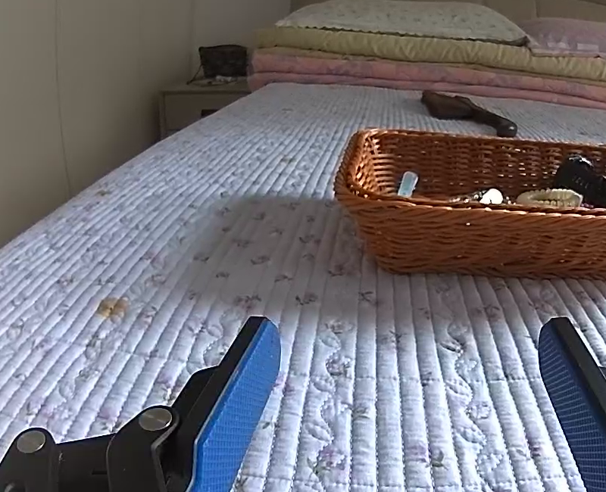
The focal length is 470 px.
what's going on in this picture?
a gripper with blue pads is over a bed with a pale floral quilted cover, where a brown wicker basket holds some small items and folded bedding and pillows are stacked at the far end.

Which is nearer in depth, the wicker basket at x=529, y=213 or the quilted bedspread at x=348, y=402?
quilted bedspread

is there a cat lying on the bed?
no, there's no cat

